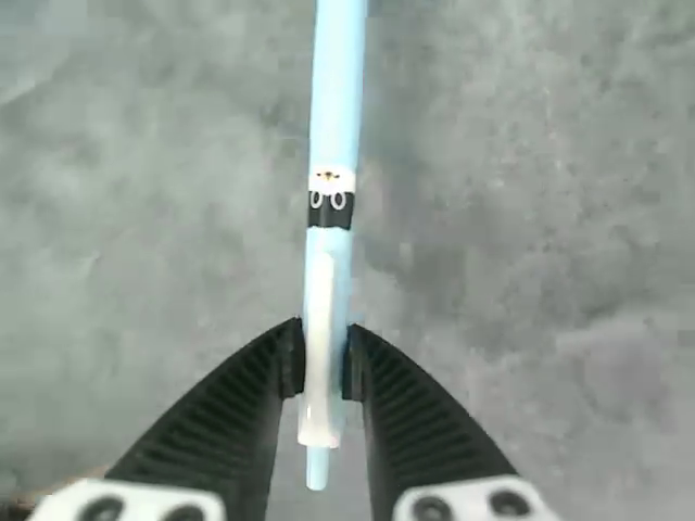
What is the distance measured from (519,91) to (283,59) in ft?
0.22

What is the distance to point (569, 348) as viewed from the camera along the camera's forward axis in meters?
0.17

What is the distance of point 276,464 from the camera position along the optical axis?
7.50 inches

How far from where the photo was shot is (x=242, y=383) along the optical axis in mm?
104

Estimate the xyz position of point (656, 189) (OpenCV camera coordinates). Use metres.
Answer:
(0.092, -0.022, 0.152)

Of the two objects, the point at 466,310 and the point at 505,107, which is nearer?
the point at 505,107

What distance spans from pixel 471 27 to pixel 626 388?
13.8cm

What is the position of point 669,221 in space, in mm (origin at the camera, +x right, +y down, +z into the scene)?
(99, -12, 156)

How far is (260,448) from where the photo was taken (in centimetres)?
9.1

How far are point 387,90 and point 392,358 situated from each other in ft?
0.24

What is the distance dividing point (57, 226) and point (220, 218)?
51mm

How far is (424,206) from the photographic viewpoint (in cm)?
15.3

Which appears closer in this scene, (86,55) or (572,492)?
(86,55)

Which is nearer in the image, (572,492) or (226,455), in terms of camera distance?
(226,455)

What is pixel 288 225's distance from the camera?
155 millimetres

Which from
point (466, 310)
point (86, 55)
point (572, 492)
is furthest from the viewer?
point (572, 492)

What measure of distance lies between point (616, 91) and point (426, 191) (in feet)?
0.20

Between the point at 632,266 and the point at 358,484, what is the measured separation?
0.424 ft

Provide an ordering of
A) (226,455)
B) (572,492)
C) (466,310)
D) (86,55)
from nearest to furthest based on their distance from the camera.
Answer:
(226,455) → (86,55) → (466,310) → (572,492)

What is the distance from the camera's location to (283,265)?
160 mm

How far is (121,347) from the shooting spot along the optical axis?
0.565 ft

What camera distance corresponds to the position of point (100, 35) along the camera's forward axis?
0.13 meters

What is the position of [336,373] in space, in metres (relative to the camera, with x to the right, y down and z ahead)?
(-0.006, 0.030, 0.130)
